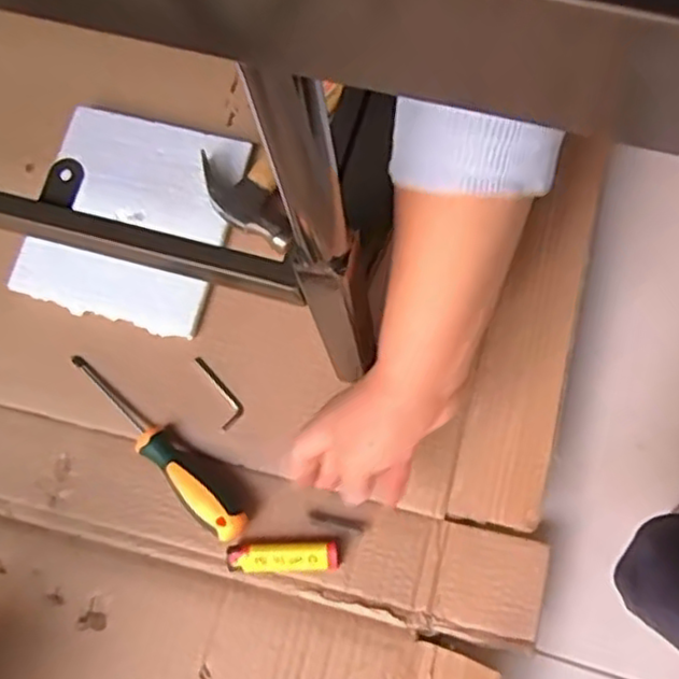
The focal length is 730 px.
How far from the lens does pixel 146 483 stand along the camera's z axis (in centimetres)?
55.9

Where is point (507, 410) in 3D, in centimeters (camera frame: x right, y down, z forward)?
(12.7, 5.4, 54.3)

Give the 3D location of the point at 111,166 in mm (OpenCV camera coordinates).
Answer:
(-189, -144, 610)

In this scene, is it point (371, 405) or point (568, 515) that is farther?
point (568, 515)

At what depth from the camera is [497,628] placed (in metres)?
0.490

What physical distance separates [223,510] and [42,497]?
0.149 m

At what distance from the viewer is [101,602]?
1.765 feet

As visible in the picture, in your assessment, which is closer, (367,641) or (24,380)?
(367,641)

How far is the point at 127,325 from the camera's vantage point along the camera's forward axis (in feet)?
1.937

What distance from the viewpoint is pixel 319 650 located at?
51.1cm

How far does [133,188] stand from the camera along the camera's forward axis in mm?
610

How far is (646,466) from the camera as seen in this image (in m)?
0.548

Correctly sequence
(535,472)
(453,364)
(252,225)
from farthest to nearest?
(252,225), (535,472), (453,364)

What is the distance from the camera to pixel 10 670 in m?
0.534

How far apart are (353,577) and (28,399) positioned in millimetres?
292

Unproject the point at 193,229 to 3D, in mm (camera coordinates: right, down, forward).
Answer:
(-121, -91, 608)

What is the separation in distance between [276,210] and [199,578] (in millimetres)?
291

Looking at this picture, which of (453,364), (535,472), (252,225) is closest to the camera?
(453,364)

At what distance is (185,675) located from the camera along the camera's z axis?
1.697 ft

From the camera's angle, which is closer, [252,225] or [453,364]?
[453,364]

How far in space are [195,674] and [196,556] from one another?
0.079 meters

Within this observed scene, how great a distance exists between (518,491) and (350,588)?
139 millimetres

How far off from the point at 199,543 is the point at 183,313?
177mm
